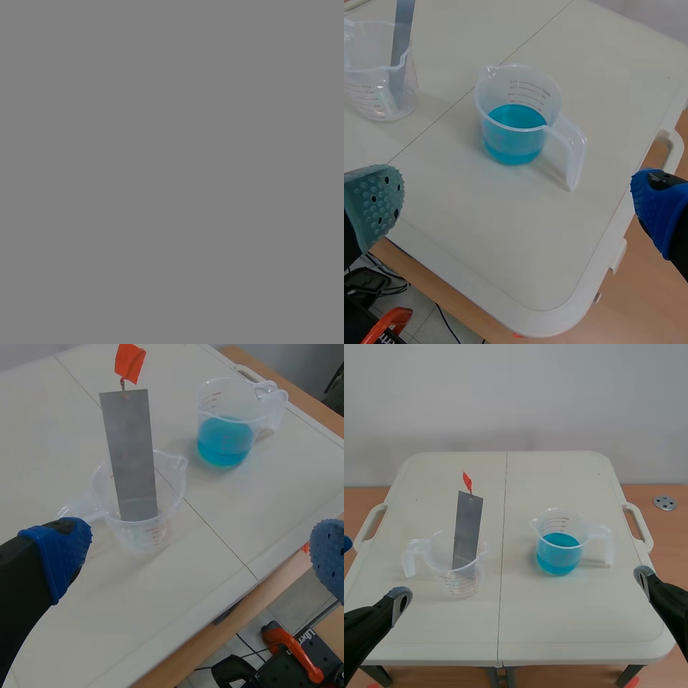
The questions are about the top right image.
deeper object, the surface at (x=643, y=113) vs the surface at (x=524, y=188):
The surface at (x=643, y=113).
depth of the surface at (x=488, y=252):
30.2 cm.
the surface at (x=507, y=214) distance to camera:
32.3 cm.
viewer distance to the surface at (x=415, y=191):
33.4 cm.
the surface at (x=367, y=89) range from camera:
31.5 cm.
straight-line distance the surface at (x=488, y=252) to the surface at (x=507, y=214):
4.8 cm.
